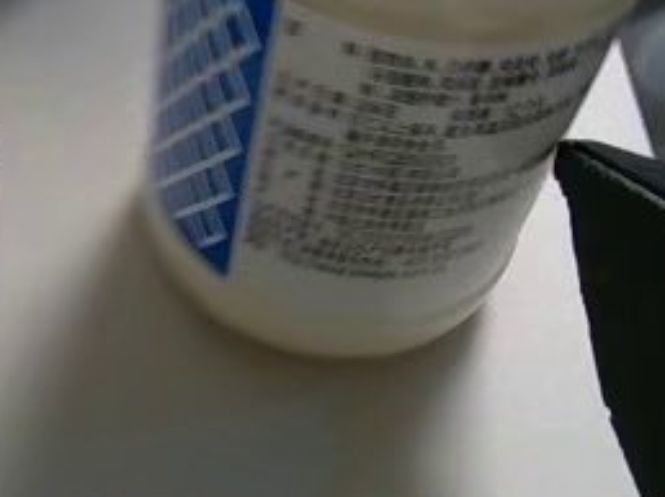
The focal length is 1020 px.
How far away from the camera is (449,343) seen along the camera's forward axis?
15.4 centimetres

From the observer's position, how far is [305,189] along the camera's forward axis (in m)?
0.119

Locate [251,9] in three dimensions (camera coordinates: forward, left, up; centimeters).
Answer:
(10.7, 0.9, 2.6)

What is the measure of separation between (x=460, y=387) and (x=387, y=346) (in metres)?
0.014

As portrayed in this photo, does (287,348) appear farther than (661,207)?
Yes

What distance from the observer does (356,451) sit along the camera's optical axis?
0.140 metres

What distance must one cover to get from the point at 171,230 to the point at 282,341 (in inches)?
0.84

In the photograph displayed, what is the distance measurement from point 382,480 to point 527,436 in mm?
22

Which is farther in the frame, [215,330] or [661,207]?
[215,330]

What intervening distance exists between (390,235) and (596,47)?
0.032m

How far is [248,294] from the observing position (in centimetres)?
13.5

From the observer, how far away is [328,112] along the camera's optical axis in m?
0.111

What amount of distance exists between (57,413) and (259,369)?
28mm

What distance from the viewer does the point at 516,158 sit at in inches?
4.72

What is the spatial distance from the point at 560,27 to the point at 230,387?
0.067 m

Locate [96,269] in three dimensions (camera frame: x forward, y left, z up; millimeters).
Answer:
(150, 35, -3)

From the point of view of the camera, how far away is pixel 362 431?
14.2 centimetres

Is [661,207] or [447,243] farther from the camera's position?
[447,243]

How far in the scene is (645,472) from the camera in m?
0.097

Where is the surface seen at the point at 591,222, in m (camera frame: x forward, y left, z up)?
(0.108, -0.026, 0.003)

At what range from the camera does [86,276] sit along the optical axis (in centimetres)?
14.9
